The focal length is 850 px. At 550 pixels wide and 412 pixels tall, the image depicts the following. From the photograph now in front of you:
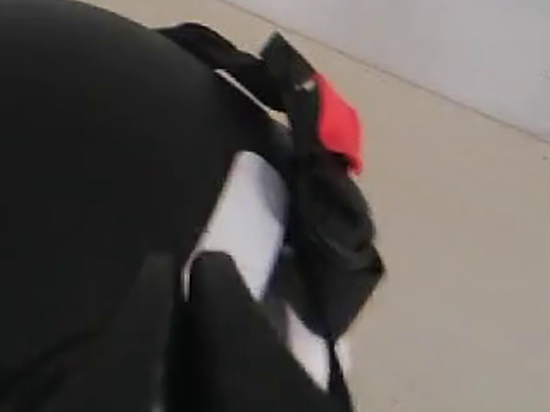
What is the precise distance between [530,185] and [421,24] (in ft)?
0.47

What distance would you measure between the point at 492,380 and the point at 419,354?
0.05 metres

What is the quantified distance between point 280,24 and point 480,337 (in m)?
0.29

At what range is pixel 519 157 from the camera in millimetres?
673

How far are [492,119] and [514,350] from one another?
0.19 metres

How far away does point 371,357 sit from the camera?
58.2 cm

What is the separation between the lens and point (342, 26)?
0.68 meters

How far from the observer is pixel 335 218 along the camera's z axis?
188mm

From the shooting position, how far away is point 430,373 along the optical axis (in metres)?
0.58

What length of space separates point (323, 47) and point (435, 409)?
0.30 meters

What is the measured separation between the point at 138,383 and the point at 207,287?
0.02 m

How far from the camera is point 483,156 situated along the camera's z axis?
67.2 cm

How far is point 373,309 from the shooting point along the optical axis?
599mm

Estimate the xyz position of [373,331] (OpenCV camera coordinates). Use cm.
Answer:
(6.4, 8.2, 59.1)

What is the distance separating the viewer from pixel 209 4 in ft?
2.34

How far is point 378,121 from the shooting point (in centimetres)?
68.1

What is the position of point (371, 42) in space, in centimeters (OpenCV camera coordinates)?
(7.7, -13.0, 67.7)

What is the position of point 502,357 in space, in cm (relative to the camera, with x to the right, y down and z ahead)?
(14.5, 9.5, 58.9)
